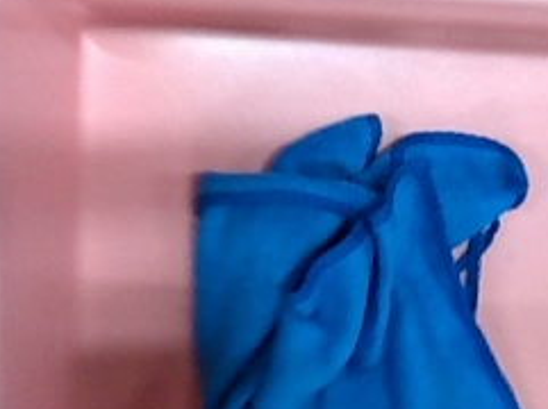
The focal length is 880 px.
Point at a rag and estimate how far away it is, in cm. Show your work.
Location: (353, 360)
Opposite edges: (196, 360), (489, 346)
Size in the image = √((489 - 196)² + (360 - 346)²) = 293 px
Real size ≈ 11.2 cm
Depth = focal length × real size / size in the image = 880 × 11.2 / 293 = 33.6 cm
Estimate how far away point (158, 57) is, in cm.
32.8
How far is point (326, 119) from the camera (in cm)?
33.4
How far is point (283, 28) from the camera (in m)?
0.315
